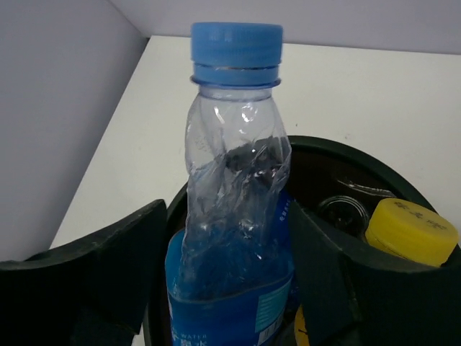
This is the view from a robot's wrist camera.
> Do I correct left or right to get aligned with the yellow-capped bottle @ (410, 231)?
right
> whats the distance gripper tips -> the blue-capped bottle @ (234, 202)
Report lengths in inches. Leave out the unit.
0.6
